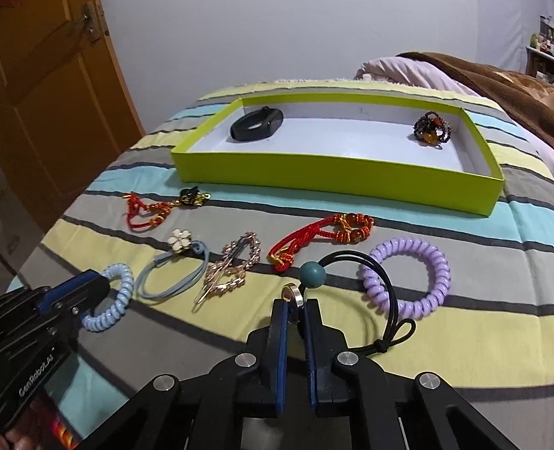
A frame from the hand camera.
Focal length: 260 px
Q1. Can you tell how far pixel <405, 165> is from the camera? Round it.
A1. Approx. 15cm

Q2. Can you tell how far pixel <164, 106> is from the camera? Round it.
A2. Approx. 122cm

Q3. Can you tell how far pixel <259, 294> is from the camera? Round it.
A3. Approx. 15cm

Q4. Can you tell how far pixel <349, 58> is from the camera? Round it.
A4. Approx. 115cm

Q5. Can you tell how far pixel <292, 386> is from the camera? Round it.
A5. Approx. 10cm

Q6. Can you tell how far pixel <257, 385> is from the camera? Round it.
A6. Approx. 7cm

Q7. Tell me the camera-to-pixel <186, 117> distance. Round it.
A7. Approx. 42cm

